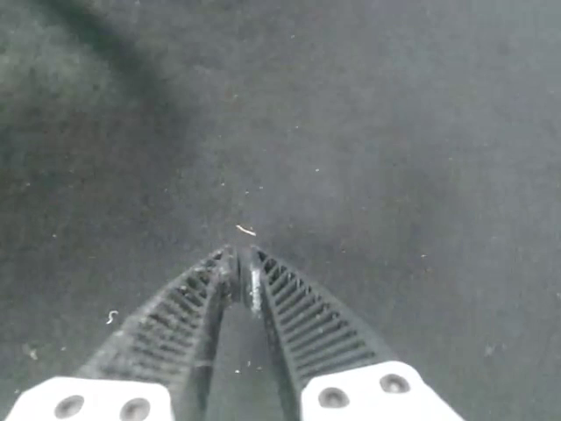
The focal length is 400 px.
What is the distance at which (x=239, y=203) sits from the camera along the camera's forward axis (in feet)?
0.552

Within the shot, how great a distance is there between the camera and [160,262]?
15.8 cm

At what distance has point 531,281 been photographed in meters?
0.196

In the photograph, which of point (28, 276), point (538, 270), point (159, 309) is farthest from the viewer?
point (538, 270)

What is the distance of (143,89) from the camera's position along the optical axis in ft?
0.544

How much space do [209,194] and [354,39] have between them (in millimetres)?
103

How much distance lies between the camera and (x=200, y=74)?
172 mm

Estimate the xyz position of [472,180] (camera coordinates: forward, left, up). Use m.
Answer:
(0.196, -0.097, 0.013)

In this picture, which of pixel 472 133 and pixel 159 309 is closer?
pixel 159 309

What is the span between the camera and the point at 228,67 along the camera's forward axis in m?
0.176

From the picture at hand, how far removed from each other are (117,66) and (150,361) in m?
0.127

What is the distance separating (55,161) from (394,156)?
145 mm

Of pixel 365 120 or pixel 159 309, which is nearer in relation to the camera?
pixel 159 309

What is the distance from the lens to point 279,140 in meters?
0.176

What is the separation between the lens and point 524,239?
199 millimetres

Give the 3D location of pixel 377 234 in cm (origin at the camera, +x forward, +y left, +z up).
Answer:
(18.1, -4.6, -1.3)

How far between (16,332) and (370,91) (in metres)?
0.177

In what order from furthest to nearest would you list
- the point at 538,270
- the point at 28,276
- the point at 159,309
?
1. the point at 538,270
2. the point at 28,276
3. the point at 159,309

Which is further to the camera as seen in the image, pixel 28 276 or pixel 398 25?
pixel 398 25

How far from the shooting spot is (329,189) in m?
0.178

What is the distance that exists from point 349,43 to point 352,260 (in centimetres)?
10.3

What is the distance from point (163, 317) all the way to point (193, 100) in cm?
10.3

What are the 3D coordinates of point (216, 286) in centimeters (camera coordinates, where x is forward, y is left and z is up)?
(11.3, 1.7, -2.3)
